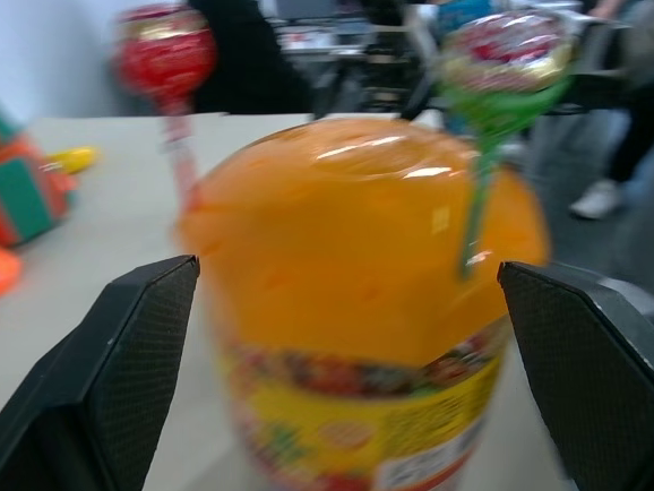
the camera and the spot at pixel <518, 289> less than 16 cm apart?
yes
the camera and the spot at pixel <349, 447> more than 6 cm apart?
yes
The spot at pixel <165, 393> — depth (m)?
0.078 m
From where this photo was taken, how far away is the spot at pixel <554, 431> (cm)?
7.8 cm
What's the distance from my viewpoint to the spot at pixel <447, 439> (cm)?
14.7 cm
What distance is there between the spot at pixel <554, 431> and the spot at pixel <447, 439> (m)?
0.077 m
